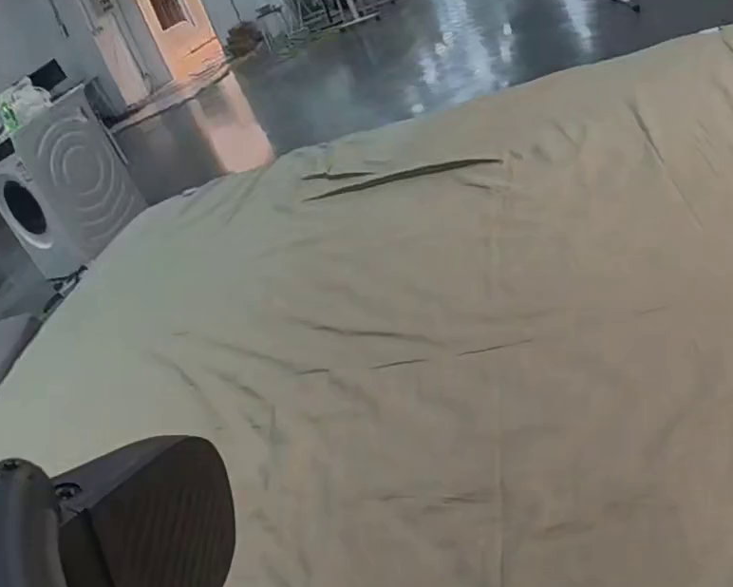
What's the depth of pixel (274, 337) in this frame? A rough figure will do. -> 745 millimetres
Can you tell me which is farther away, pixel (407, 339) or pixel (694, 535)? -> pixel (407, 339)
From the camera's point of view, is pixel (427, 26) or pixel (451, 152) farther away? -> pixel (427, 26)
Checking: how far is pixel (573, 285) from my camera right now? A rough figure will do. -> 569 millimetres
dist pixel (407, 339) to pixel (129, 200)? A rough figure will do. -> 2739 millimetres
